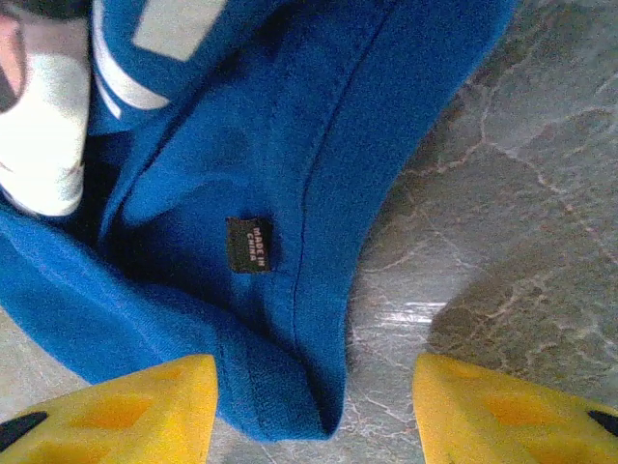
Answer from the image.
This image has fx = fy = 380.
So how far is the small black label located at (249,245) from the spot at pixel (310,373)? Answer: Looks like 0.043 metres.
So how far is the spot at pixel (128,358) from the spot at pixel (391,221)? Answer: Looks like 0.123 metres.
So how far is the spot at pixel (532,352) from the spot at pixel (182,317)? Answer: Looks like 0.092 metres.
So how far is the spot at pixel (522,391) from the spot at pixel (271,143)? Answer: Looks like 0.071 metres.
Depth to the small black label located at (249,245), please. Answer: Maybe 0.096 metres.
